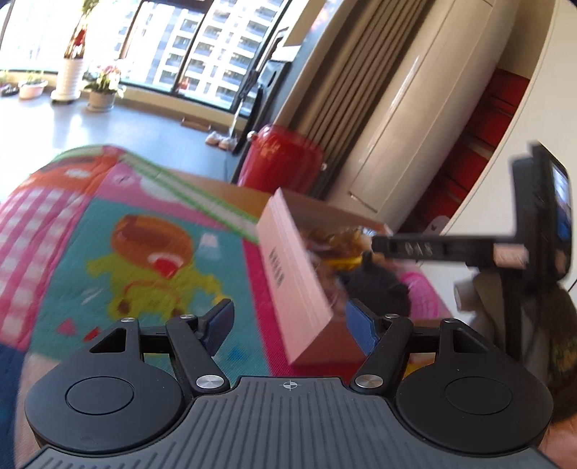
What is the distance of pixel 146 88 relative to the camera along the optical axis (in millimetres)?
2121

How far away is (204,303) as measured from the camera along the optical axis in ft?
0.764

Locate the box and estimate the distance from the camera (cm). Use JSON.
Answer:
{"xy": [296, 274], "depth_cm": 24.6}

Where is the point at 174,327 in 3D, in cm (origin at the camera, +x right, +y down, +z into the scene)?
(-4.2, 3.2, 8.7)

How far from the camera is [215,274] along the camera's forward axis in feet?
0.883

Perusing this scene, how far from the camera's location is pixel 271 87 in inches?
51.06

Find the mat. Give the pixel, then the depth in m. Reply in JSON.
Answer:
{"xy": [144, 253], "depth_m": 0.240}

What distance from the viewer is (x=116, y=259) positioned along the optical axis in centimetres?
21.5

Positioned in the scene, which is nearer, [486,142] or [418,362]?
[418,362]

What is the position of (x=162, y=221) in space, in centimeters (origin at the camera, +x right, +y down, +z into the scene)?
(-14.9, -1.9, 28.7)

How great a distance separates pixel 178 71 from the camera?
2167mm

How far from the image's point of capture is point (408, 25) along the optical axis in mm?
782

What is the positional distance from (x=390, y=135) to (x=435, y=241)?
33.61 inches

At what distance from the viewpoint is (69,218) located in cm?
21.3

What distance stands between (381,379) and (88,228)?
0.284 m

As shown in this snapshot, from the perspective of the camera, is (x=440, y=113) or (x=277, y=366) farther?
(x=440, y=113)

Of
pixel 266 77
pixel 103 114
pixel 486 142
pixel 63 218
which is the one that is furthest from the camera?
pixel 103 114

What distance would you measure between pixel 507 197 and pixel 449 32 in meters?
0.627
